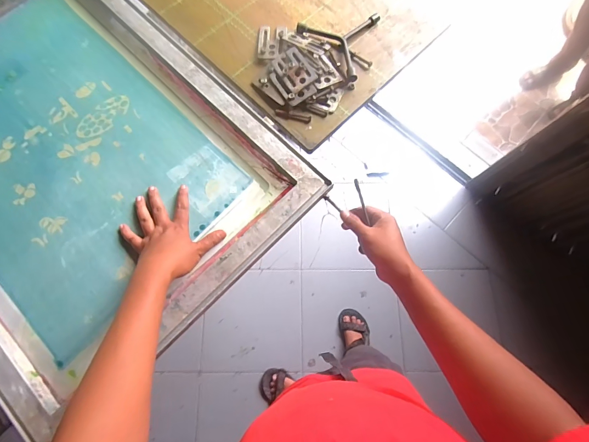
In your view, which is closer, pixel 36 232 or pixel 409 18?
pixel 36 232

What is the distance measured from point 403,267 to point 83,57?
2.120 ft

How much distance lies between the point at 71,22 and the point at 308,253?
1.057 m

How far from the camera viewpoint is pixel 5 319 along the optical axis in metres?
0.479

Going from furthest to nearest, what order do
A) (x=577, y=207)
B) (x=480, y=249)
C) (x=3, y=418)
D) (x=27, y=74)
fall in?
(x=480, y=249), (x=577, y=207), (x=27, y=74), (x=3, y=418)

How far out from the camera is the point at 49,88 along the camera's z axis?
0.579 m

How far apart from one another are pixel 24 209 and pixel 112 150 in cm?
15.8

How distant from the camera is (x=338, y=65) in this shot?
591 mm

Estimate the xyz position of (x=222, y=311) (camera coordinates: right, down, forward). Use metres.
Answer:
(-0.298, 0.373, 1.379)

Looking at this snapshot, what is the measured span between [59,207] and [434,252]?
133.8cm

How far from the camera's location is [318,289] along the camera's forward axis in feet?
4.568

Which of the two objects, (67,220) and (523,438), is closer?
(523,438)

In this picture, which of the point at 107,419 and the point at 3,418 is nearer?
the point at 107,419

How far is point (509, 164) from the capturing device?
1.260 metres

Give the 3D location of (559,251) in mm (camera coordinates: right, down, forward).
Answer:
(1171, 134, 1473)

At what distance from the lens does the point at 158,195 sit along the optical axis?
520 millimetres

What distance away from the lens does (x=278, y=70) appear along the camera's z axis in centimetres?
57.3

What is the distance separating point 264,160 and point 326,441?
1.303 ft

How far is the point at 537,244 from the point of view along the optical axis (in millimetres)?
1503

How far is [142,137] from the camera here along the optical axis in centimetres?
55.3

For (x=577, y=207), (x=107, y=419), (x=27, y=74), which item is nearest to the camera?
(x=107, y=419)

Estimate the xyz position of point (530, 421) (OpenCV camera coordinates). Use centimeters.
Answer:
(22.9, 19.5, 32.4)

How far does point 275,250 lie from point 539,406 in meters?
1.141
